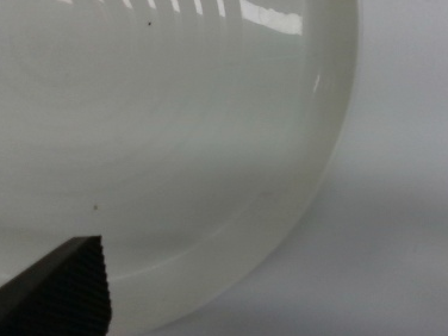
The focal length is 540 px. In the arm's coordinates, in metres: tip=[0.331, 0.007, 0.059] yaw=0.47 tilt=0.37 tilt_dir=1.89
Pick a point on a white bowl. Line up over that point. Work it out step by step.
White bowl: pixel (126, 42)
Where the gripper would land: (287, 230)
Offset right in the image: about -0.052 m
Offset up in the image: about 0.061 m
Image right, in the arm's axes = (cos(yaw), sin(yaw)) = (cos(0.47), sin(0.47)) = (0.892, 0.453)
Image up, in the arm's axes = (-sin(yaw), cos(yaw)) = (-0.453, 0.892)
Move = offset right * image right + offset up * image up = -0.052 * (0.892, 0.453) + 0.061 * (-0.453, 0.892) = (-0.074, 0.031) m
New position = tip + move = (0.331, 0.007) + (-0.074, 0.031) = (0.257, 0.038) m
Distance to move = sqrt((-0.074)^2 + 0.031^2) = 0.080 m
Lined up before the move (within 0.02 m)? 0.080 >= 0.02, so no
